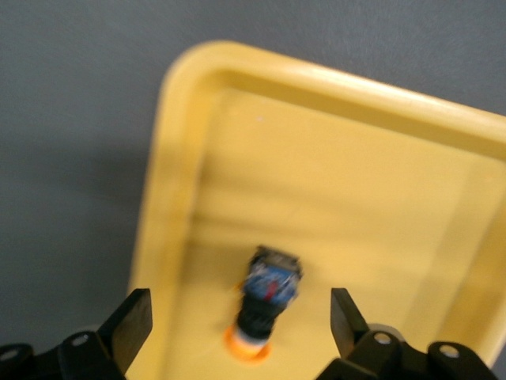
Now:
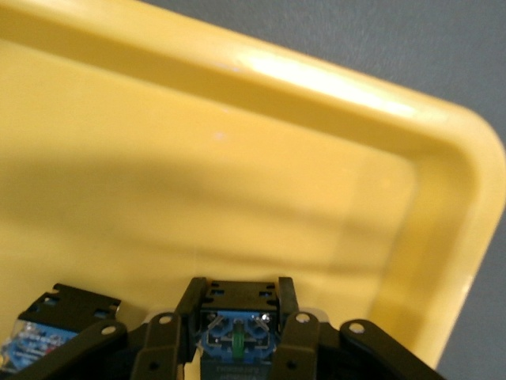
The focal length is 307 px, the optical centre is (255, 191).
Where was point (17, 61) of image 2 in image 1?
[252, 106]
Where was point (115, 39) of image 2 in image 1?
[329, 96]
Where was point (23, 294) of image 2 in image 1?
[239, 251]
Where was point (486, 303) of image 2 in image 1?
out of view
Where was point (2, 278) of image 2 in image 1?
[228, 241]
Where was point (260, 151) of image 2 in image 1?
[400, 158]
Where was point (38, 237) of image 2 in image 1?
[252, 216]
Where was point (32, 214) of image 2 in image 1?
[249, 201]
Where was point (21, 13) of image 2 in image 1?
[277, 84]
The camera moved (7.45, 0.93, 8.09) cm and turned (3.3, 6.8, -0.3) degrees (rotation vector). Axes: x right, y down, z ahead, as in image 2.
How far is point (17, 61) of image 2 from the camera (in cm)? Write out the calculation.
Match in image 1: (252, 106)
Lens distortion: small
Without the rotation = (252, 106) rotated by (-3.3, -6.8, 0.3) degrees = (216, 124)
Disparity in x = 216 - 17 = 199 px
Pixels from centre = 216 - 255 = -39 px
Depth = (focal length * move right - pixels from centre * move ahead) / disparity = (307 * 7.45 - (-39) * 8.09) / 199 = (2287.15 - (-315.51)) / 199 = 2602.66 / 199 = 13.1 cm
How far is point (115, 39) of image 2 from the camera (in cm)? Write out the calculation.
Match in image 1: (329, 96)
Lens distortion: small
Without the rotation = (329, 96) rotated by (-3.3, -6.8, 0.3) degrees = (291, 117)
Disparity in x = 291 - 115 = 176 px
Pixels from centre = 291 - 255 = 36 px
Depth = (focal length * move right - pixels from centre * move ahead) / disparity = (307 * 7.45 - 36 * 8.09) / 176 = (2287.15 - 291.24) / 176 = 1995.91 / 176 = 11.3 cm
